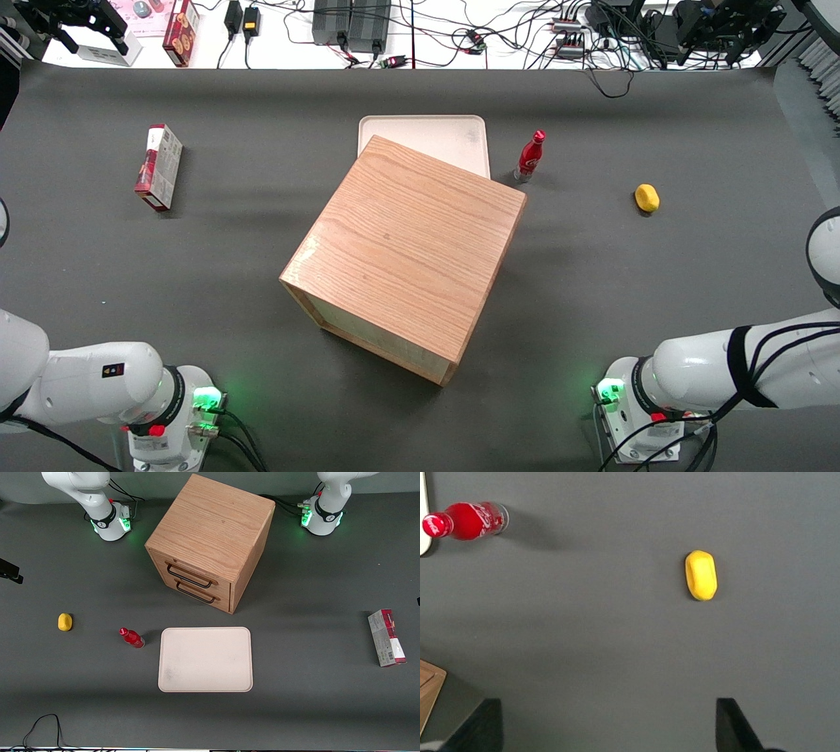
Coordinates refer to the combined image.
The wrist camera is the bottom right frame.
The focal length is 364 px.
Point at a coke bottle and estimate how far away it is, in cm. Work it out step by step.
Position in the image: (465, 521)
Opposite edges: (464, 502), (466, 539)
Size in pixels = √((466 − 464)² + (539 − 502)²) = 37 px
True size ≈ 5.0 cm
Distance = focal length × true size ÷ size in pixels = 364 × 5.0 ÷ 37 = 49.2 cm
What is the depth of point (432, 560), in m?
0.601
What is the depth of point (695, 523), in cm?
59.1
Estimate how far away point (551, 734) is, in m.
0.671
